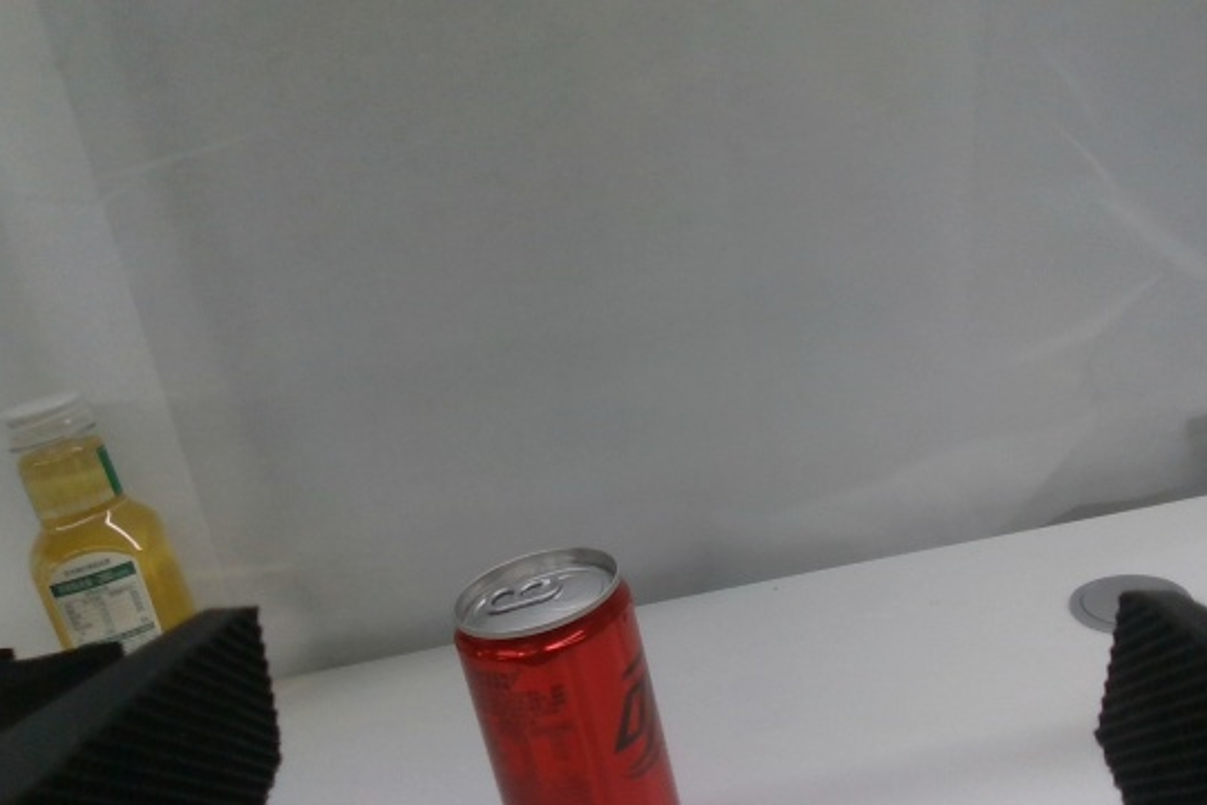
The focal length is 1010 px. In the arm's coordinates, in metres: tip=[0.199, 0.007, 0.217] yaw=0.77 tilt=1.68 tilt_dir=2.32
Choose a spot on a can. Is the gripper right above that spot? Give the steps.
Can: at (564, 685)
Spot straight below the gripper: below the image
Error right in the image: about -0.052 m
Error up in the image: about 0.159 m
Image right, in the arm's axes = (cos(yaw), sin(yaw)) = (cos(0.77), sin(0.77)) = (0.718, 0.696)
Image up, in the arm's axes = (-sin(yaw), cos(yaw)) = (-0.696, 0.718)
Move = error right * image right + error up * image up = -0.052 * (0.718, 0.696) + 0.159 * (-0.696, 0.718) = (-0.148, 0.078) m
Target = tip + move = (0.199, 0.007) + (-0.148, 0.078) = (0.051, 0.085) m
Distance to move = sqrt((-0.148)^2 + 0.078^2) = 0.167 m
Lined up (within 0.02 m)? 0.167 >= 0.02, so no
